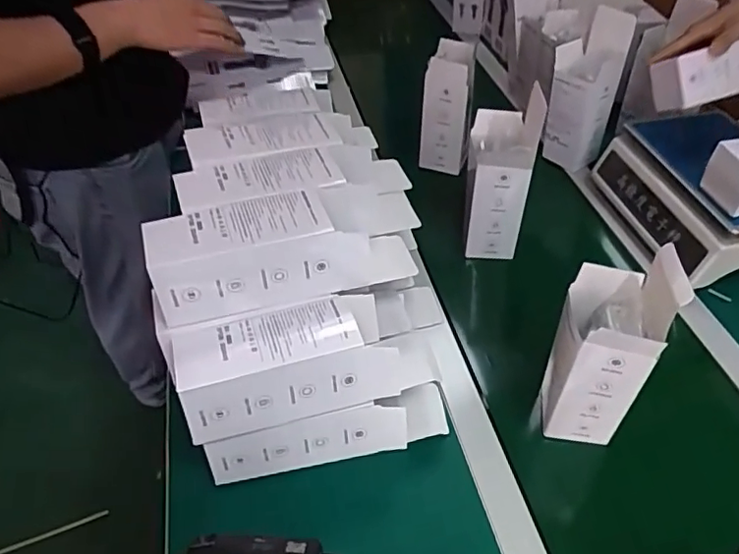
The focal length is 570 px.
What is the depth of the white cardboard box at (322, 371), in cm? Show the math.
Opposite edges: (187, 425), (428, 365)
True span ≈ 24.0 cm
Apparent span = √((428 − 187)² + (425 − 365)²) = 248 px
Depth = focal length × true span ÷ apparent span = 570 × 24.0 ÷ 248 = 55.2 cm
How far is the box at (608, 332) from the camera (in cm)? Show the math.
Opposite edges: (667, 243), (556, 439)
True span ≈ 22.5 cm
Apparent span = √((667 − 556)² + (439 − 243)²) = 225 px
Depth = focal length × true span ÷ apparent span = 570 × 22.5 ÷ 225 = 57.0 cm
